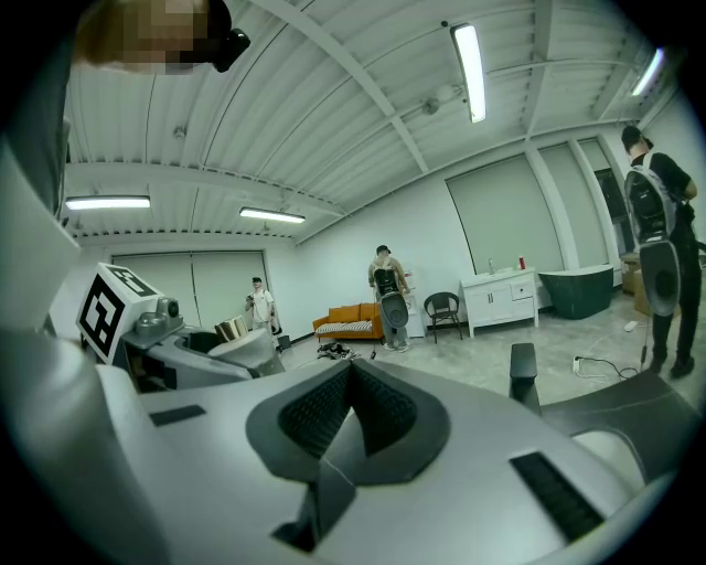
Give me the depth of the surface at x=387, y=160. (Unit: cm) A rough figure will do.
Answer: It's about 226 cm away.
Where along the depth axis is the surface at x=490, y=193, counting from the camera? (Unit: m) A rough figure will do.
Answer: I'd estimate 2.08 m.
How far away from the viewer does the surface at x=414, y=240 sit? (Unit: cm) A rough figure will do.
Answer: Depth: 288 cm.
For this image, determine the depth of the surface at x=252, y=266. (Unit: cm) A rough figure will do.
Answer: 377 cm, roughly.
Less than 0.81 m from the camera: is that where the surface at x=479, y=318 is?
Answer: No
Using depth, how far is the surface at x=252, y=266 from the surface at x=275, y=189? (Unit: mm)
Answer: It comes to 2271 mm.
